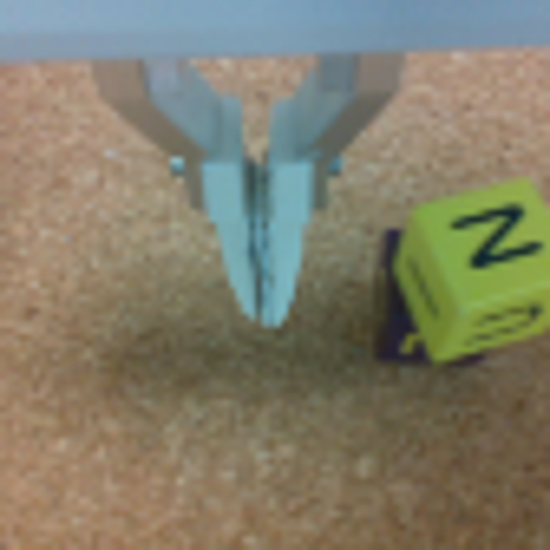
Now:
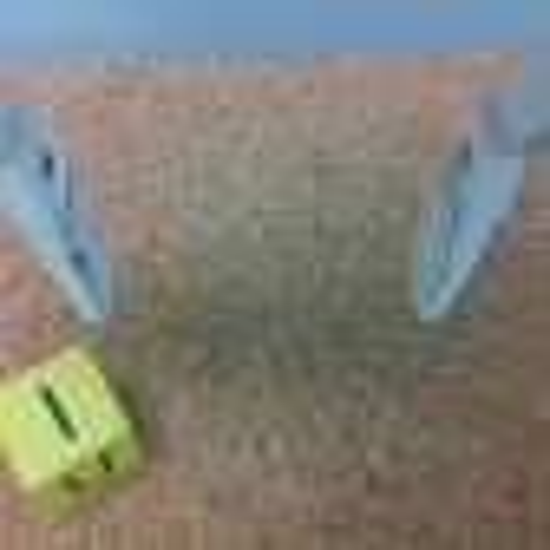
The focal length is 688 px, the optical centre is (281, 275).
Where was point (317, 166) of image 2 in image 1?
out of view
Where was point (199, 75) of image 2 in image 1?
out of view
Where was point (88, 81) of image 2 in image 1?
out of view
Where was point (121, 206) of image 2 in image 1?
out of view
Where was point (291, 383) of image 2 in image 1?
out of view
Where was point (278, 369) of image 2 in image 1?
out of view
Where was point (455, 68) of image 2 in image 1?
out of view
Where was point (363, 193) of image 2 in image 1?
out of view
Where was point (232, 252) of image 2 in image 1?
out of view
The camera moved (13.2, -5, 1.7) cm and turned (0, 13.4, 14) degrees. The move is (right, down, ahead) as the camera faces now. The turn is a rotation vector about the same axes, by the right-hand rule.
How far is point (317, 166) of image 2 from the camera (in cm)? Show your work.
In image 1: out of view, so can't triangulate
Depth by eye ≈ 30.1 cm
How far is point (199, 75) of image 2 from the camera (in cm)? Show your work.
In image 1: out of view, so can't triangulate
Depth by eye ≈ 33.1 cm
